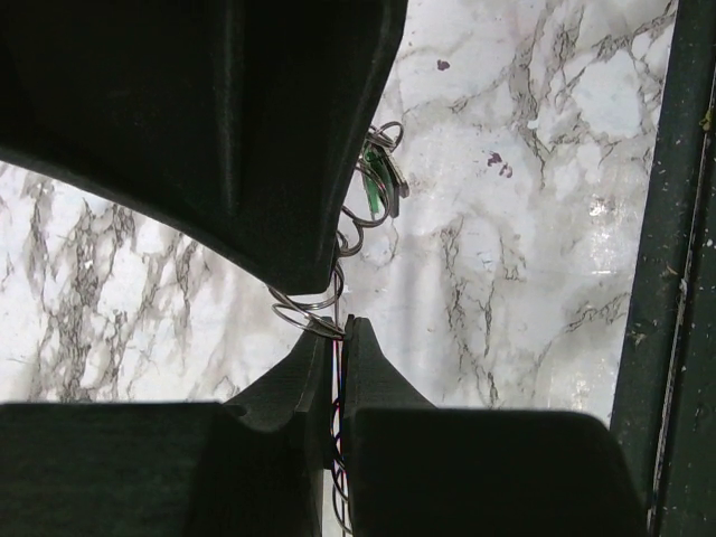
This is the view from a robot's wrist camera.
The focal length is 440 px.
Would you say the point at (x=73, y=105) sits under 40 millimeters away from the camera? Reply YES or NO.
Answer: NO
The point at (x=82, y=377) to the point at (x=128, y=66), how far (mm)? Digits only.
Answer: 357
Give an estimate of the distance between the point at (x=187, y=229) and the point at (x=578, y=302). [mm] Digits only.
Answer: 243
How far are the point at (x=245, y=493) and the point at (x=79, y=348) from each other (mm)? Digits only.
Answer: 377
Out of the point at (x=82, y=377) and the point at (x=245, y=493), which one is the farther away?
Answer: point at (x=82, y=377)
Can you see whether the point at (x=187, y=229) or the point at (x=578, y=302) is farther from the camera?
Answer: point at (x=578, y=302)
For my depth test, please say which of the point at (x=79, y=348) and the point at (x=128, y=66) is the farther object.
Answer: point at (x=79, y=348)
